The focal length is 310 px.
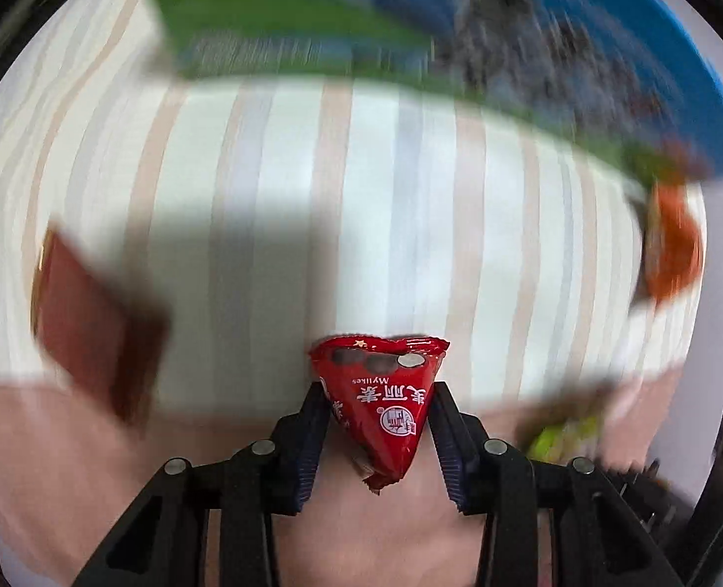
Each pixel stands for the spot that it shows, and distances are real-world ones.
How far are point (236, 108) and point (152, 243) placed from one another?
62 millimetres

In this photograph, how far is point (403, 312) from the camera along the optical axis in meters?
0.116

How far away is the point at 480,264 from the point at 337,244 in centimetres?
5.9

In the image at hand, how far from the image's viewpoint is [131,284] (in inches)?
3.72

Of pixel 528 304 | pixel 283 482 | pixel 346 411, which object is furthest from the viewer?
pixel 528 304

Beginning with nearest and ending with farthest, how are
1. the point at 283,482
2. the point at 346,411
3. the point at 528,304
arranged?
1. the point at 283,482
2. the point at 346,411
3. the point at 528,304

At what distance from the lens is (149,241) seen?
3.76 inches

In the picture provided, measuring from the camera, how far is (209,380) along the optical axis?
0.338ft

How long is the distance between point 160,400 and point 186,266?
0.055 m

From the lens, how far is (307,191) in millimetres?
107

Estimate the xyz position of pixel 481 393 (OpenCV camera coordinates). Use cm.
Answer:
(5.5, 4.5, 12.7)

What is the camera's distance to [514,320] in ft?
0.413

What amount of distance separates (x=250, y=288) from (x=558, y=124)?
159 millimetres

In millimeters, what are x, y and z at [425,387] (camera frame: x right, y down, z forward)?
(20, 30, 93)

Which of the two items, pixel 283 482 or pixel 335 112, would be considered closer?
pixel 283 482

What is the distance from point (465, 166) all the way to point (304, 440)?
120mm

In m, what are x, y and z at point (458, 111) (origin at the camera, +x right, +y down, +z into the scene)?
(0.042, -0.084, 0.117)

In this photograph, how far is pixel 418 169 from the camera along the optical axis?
0.376ft

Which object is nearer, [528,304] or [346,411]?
[346,411]

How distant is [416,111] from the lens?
0.373 ft

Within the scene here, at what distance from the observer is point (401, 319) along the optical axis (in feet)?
0.381

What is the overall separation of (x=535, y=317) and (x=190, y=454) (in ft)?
0.554
